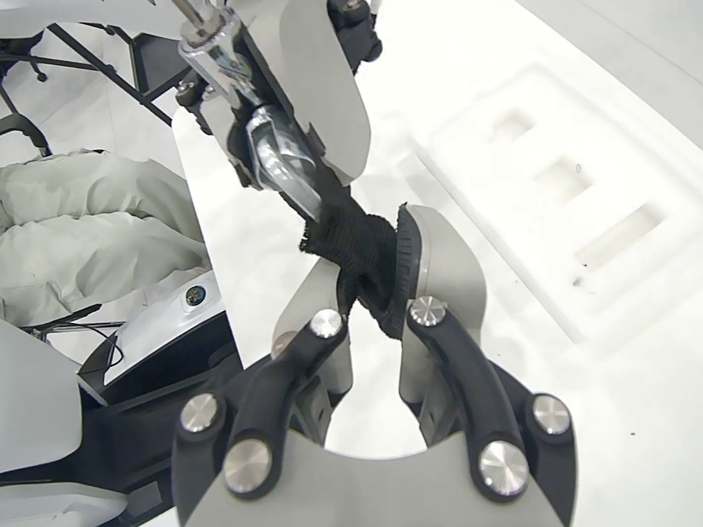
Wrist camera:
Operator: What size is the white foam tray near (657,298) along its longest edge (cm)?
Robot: 31.2 cm.
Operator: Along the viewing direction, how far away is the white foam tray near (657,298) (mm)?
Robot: 334 mm.
